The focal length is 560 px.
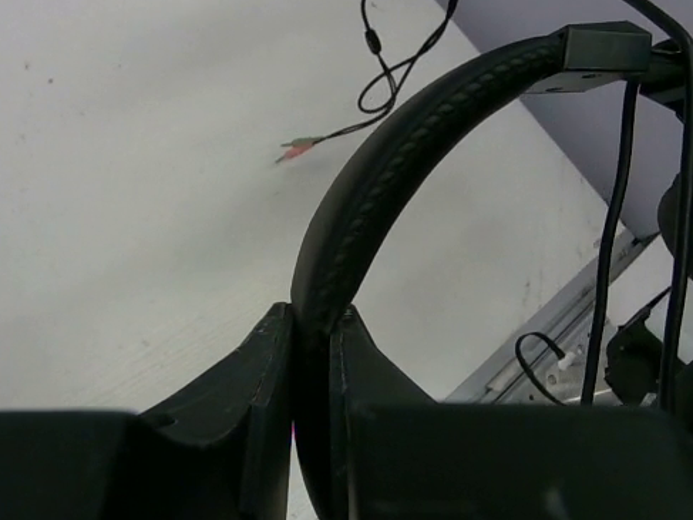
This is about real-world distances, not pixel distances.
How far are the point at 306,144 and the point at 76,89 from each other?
244 mm

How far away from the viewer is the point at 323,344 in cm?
12.1

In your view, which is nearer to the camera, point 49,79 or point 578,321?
point 49,79

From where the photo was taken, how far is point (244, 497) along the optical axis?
0.212ft

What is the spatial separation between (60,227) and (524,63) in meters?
0.481

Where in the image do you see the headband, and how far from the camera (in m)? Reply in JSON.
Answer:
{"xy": [417, 147], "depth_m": 0.113}

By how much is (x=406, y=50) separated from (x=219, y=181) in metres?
0.336

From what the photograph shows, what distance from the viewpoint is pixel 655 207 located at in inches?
29.91

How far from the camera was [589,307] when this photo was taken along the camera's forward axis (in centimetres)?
67.1

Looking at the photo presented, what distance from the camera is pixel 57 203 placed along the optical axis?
1.645 ft

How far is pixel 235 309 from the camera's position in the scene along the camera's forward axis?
52.3 cm

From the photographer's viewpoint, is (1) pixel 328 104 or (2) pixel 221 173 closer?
(2) pixel 221 173

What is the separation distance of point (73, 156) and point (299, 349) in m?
0.488

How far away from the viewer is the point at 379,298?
0.583 m

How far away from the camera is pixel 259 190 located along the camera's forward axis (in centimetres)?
58.1

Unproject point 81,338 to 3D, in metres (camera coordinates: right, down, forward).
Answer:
(-0.225, 0.066, 0.466)

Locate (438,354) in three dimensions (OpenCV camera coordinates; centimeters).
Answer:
(9.6, 9.8, 58.3)

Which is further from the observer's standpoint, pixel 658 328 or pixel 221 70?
pixel 221 70
